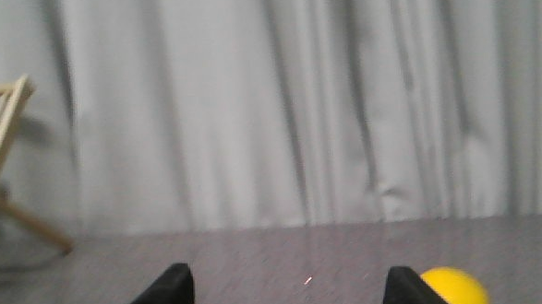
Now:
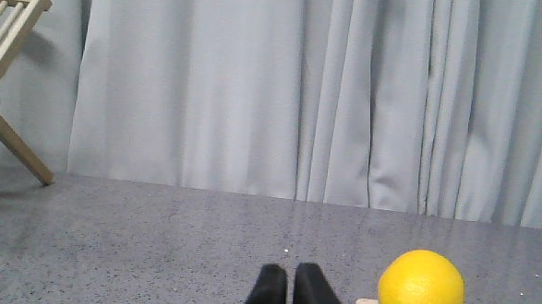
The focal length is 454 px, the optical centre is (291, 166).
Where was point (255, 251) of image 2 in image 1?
[278, 286]
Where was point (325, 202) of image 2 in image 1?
[338, 223]
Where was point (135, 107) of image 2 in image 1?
[139, 163]
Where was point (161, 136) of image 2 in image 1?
[168, 187]
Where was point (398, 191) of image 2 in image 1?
[408, 199]
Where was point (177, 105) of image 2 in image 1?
[179, 154]
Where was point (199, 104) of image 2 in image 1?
[200, 149]
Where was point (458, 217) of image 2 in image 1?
[473, 216]
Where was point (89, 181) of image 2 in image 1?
[106, 243]
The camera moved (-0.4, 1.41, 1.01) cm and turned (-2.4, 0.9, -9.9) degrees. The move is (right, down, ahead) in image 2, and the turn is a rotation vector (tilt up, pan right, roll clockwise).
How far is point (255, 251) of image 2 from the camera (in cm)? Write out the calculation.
In image 1: (278, 286)
Lens distortion: small
Corrected for the turn = (278, 286) rotated by (2.4, -0.9, 9.9) degrees = (252, 261)
Disparity in y = 261 - 251 = 10 px
Pixels from centre = 261 - 166 = 95 px
Depth = (focal length · move down - pixels from centre · move ahead) / disparity = (454 · 1.41 - 95 · 1.01) / 10 = (640.14 - 95.95) / 10 = 544.19 / 10 = 54.4 cm
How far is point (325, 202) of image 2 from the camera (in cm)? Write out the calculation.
In image 1: (338, 223)
Lens distortion: small
Corrected for the turn = (338, 223) rotated by (2.4, -0.9, 9.9) degrees = (322, 210)
Disparity in y = 210 - 202 = 8 px, too small to triangulate
Depth ≈ 75.9 cm
